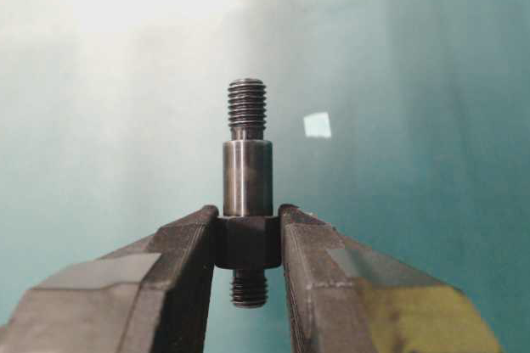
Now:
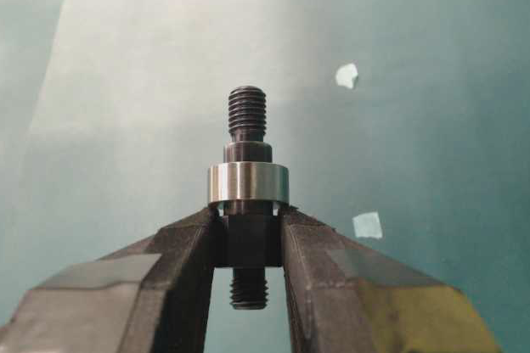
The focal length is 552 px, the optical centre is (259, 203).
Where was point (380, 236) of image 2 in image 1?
[329, 136]
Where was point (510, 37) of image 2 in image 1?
out of view
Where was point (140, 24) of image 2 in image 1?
out of view
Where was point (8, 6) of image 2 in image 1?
out of view
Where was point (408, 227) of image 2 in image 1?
[356, 128]
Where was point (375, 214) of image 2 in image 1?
[326, 116]
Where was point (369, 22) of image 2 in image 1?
out of view
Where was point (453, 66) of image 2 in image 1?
out of view
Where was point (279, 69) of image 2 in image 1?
out of view
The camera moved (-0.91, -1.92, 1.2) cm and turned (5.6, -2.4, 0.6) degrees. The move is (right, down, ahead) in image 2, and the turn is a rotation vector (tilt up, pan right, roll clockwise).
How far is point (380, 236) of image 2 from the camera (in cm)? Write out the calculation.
Same point in image 1: (329, 136)
Lens distortion: small
Without the rotation = (329, 136) rotated by (-5.6, 2.4, -0.6) degrees = (352, 189)
Shift in y = 189 - 236 = -47 px
Pixels from centre = 189 - 203 = -14 px
Depth = (focal length * move down - pixels from centre * move ahead) / shift = (552 * (-1.92) - (-14) * 1.2) / (-47) = (-1059.84 - (-16.8)) / (-47) = -1043.04 / (-47) = 22.2 cm
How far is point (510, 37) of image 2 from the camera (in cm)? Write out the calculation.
Same point in image 1: out of view, so can't triangulate
Depth ≈ 24.9 cm
